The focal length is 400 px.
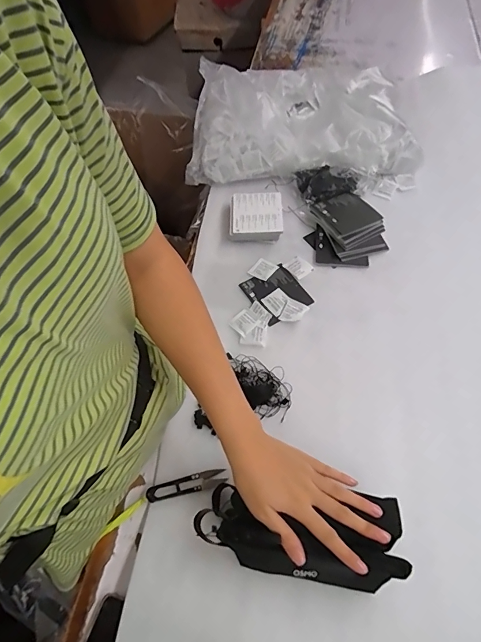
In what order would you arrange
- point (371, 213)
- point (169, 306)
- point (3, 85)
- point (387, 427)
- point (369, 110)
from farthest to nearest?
point (369, 110)
point (371, 213)
point (387, 427)
point (169, 306)
point (3, 85)

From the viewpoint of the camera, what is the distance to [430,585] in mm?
467

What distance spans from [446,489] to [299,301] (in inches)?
13.06

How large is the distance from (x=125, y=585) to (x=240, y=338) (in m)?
0.35

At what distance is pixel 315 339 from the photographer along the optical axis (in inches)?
24.24

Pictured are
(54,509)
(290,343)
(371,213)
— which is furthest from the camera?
(371,213)

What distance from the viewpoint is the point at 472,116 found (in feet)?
2.88

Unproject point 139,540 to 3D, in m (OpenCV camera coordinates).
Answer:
(-0.123, 0.267, 0.485)

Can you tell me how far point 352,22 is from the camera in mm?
1245

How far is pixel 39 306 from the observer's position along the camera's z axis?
23.0 cm

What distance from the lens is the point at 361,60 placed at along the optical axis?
1092 mm

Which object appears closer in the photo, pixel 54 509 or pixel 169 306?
pixel 54 509

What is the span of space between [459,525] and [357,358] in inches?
9.60

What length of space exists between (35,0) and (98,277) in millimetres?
151

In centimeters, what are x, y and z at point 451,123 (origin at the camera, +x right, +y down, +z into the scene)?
(47.1, -44.0, 88.6)

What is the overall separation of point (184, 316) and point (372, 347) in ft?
1.13

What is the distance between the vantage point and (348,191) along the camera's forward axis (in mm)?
752

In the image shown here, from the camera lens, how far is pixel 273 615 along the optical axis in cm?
43.5

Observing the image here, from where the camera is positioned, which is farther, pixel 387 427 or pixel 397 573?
pixel 387 427

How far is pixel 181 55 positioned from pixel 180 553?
2117 millimetres

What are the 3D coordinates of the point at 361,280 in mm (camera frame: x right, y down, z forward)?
(208, -69, 682)

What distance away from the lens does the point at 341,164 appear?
2.524 feet

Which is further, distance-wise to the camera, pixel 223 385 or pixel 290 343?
pixel 290 343
